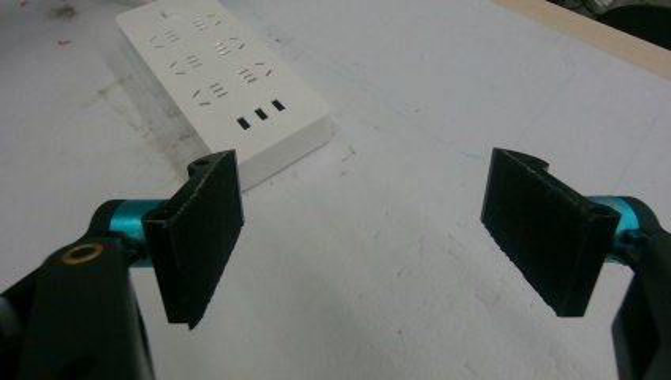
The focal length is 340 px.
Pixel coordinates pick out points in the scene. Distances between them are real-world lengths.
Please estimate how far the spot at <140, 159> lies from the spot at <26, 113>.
approximately 0.119 m
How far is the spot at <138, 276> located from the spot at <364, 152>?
approximately 0.170 m
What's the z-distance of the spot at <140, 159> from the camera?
approximately 0.254 m
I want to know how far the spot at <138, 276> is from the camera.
approximately 0.207 m
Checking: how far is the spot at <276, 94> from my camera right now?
approximately 0.246 m
